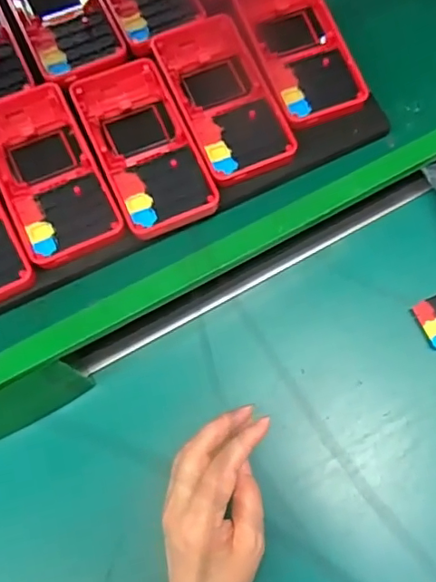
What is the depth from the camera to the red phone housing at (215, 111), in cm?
36.6
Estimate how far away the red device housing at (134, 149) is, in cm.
35.8
